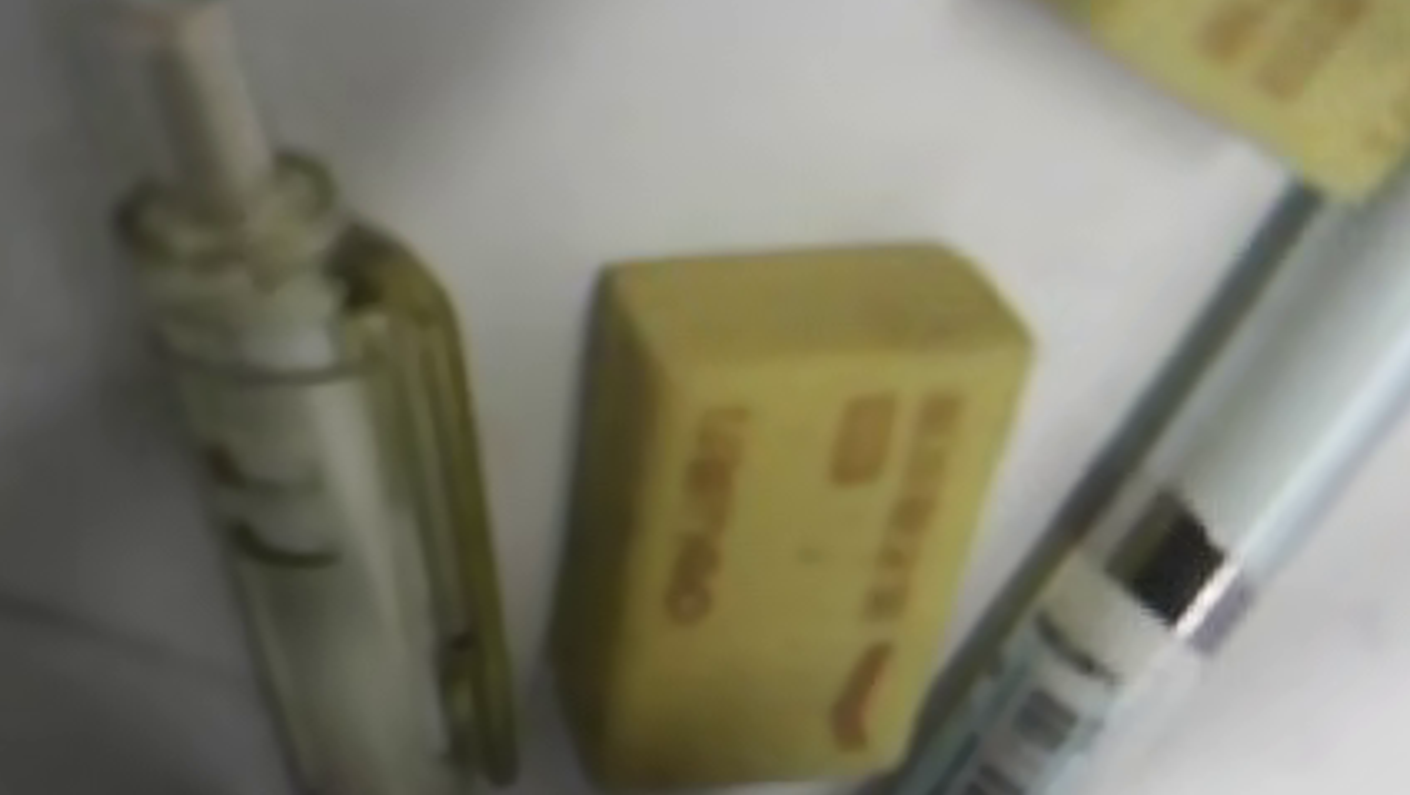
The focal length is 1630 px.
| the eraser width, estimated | 0.023 m |
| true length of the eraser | 0.033 m |
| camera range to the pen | 0.099 m |
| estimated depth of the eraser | 0.087 m |
